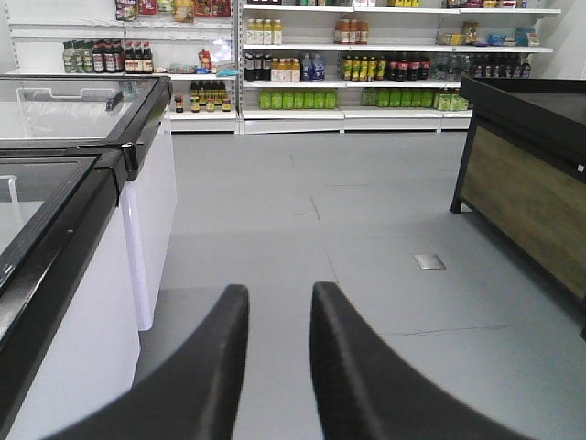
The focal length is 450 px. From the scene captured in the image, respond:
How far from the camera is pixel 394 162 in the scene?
10.939 ft

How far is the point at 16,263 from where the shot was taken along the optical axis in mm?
546

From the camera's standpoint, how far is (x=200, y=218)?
2.442 m

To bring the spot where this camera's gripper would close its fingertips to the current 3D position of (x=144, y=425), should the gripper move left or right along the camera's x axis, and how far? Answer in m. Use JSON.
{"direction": "left", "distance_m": 0.018}

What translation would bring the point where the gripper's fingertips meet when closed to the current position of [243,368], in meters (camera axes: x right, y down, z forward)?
(-0.009, 0.008, -0.016)

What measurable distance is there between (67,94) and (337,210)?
1570 millimetres

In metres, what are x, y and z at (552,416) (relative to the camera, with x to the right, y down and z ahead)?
(0.807, 0.645, 1.355)

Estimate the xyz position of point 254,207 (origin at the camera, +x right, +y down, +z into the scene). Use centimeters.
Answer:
(-16.1, 4.1, 257.9)

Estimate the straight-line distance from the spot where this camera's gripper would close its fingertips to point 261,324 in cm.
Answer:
162.0

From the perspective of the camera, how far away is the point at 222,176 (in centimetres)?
299.1

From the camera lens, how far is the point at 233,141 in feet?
11.998

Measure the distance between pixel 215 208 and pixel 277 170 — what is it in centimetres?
71.6

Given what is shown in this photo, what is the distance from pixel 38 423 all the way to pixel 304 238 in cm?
179.4

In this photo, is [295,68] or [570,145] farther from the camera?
[295,68]

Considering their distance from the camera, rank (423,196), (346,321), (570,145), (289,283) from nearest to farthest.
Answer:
(346,321), (570,145), (289,283), (423,196)

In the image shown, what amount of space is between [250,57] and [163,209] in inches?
102.36

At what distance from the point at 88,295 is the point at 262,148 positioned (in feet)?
9.441

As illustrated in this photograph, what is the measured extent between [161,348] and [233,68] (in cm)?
285.3

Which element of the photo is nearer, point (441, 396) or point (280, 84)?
point (441, 396)

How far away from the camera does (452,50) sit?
3873 millimetres

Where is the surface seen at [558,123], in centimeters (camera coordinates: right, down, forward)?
(100.3, -28.0, 165.3)

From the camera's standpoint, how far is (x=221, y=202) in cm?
263.3

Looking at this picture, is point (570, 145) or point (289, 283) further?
point (289, 283)

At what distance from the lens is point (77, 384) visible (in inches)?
26.11

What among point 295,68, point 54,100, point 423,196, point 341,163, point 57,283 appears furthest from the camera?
point 295,68

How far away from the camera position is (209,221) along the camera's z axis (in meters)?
2.411

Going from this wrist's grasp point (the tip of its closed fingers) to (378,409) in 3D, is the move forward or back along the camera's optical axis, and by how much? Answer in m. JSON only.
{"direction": "back", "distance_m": 0.055}
